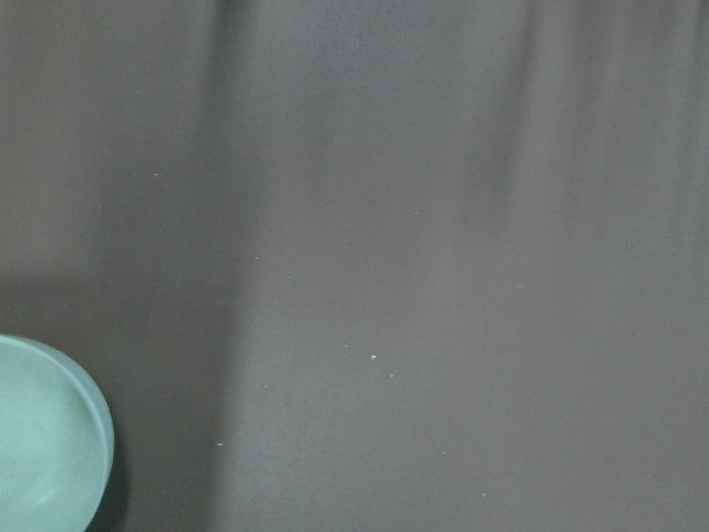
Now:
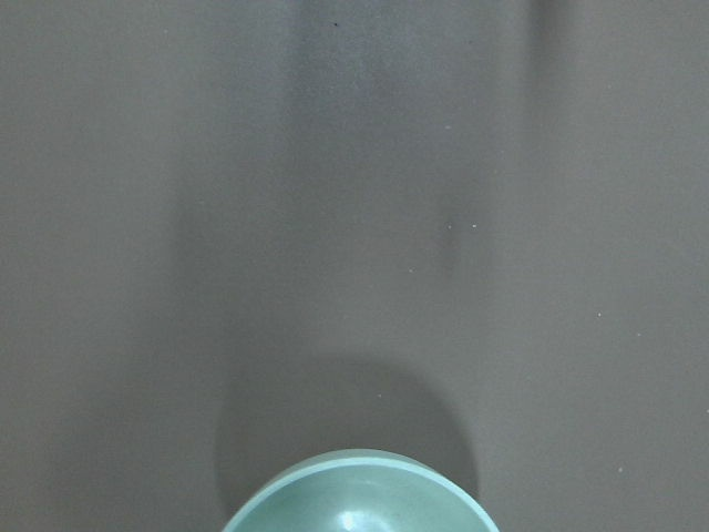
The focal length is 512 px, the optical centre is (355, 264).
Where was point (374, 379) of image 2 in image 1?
[60, 291]
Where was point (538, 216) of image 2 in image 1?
[210, 171]
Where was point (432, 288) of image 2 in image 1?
[115, 221]
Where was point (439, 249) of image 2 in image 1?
[123, 190]
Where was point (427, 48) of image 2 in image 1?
[125, 23]
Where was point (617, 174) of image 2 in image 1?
[281, 142]
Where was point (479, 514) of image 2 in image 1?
[76, 388]
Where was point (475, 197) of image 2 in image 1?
[157, 150]
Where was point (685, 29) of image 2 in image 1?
[350, 27]
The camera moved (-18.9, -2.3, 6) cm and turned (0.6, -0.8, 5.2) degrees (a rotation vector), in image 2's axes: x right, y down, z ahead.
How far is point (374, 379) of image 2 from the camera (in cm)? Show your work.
Same point in image 1: (60, 291)
Lens distortion: small
Without the rotation = (60, 291) rotated by (-0.6, 0.8, -5.2) degrees = (73, 322)
Shift in x = 73 - 374 = -301 px
Pixels from centre = 73 - 355 = -282 px
Depth = (focal length · move right - pixels from centre · move ahead) / shift = (512 · (-18.9) - (-282) · 6) / (-301) = (-9676.8 - (-1692)) / (-301) = -7984.8 / (-301) = 26.5 cm
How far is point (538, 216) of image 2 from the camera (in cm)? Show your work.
Same point in image 1: (210, 171)
Lens distortion: small
Without the rotation = (210, 171) rotated by (-0.6, 0.8, -5.2) degrees = (210, 190)
Shift in x = 210 - 538 = -328 px
Pixels from centre = 210 - 355 = -145 px
Depth = (focal length · move right - pixels from centre · move ahead) / shift = (512 · (-18.9) - (-145) · 6) / (-328) = (-9676.8 - (-870)) / (-328) = -8806.8 / (-328) = 26.8 cm
